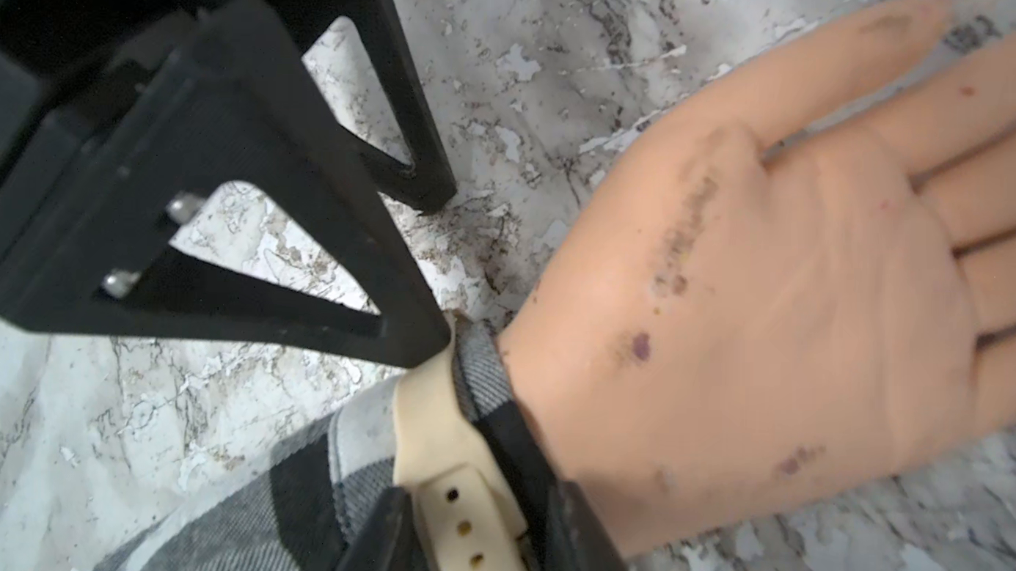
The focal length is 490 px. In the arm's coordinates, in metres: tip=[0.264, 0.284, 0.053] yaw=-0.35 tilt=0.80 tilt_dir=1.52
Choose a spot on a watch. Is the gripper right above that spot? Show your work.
Watch: at (461, 531)
Where the gripper would land: (469, 517)
Offset right in the picture ≈ -0.002 m
Offset up in the picture ≈ -0.002 m
Picture right, in the arm's axes = (cos(yaw), sin(yaw)) = (cos(-0.35), sin(-0.35)) = (0.939, -0.343)
Picture up, in the arm's axes = (-sin(yaw), cos(yaw)) = (0.343, 0.939)
Move = offset right · picture right + offset up · picture up = -0.002 · (0.939, -0.343) + (-0.002) · (0.343, 0.939) = (-0.003, -0.001) m
Target = tip + move = (0.264, 0.284) + (-0.003, -0.001) = (0.261, 0.283) m
Length of the move = √((-0.003)² + (-0.001)²) = 0.003 m
Lined up (within 0.02 m)? 0.003 < 0.02, so yes
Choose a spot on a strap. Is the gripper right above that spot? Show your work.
Strap: at (429, 409)
Where the gripper would land: (469, 517)
Offset right in the picture ≈ -0.008 m
Offset up in the picture ≈ 0.018 m
Picture right, in the arm's axes = (cos(yaw), sin(yaw)) = (cos(-0.35), sin(-0.35)) = (0.939, -0.343)
Picture up, in the arm's axes = (-sin(yaw), cos(yaw)) = (0.343, 0.939)
Move = offset right · picture right + offset up · picture up = -0.008 · (0.939, -0.343) + 0.018 · (0.343, 0.939) = (-0.001, 0.020) m
Target = tip + move = (0.264, 0.284) + (-0.001, 0.020) = (0.263, 0.304) m
Length of the move = √((-0.001)² + 0.020²) = 0.02002 m
Lined up (within 0.02 m)? 0.02002 ≥ 0.02, so no
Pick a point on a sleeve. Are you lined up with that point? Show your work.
Sleeve: at (217, 561)
Where the gripper would land: (469, 517)
Offset right in the picture ≈ -0.053 m
Offset up in the picture ≈ -0.010 m
Picture right, in the arm's axes = (cos(yaw), sin(yaw)) = (cos(-0.35), sin(-0.35)) = (0.939, -0.343)
Picture up, in the arm's axes = (-sin(yaw), cos(yaw)) = (0.343, 0.939)
Move = offset right · picture right + offset up · picture up = -0.053 · (0.939, -0.343) + (-0.010) · (0.343, 0.939) = (-0.053, 0.009) m
Target = tip + move = (0.264, 0.284) + (-0.053, 0.009) = (0.211, 0.293) m
Length of the move = √((-0.053)² + 0.009²) = 0.054 m
Lined up (within 0.02 m)? 0.054 ≥ 0.02, so no
